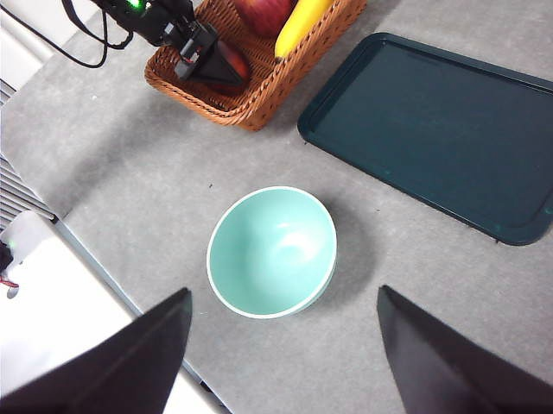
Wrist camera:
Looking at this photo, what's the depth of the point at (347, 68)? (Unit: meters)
0.461 m
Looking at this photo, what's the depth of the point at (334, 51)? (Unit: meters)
0.488 m
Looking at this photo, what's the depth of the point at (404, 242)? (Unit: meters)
0.355 m
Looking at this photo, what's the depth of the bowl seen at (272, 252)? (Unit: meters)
0.388 m
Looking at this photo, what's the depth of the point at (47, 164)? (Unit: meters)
0.580 m
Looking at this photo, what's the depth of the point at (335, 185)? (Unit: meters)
0.405 m
